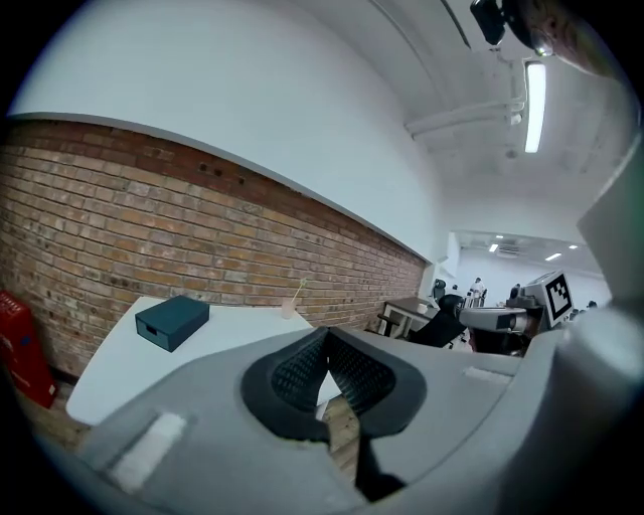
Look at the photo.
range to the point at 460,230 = 221.9 centimeters
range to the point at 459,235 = 466.5 centimeters
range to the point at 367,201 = 102.0 centimeters
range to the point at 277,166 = 60.9 centimeters
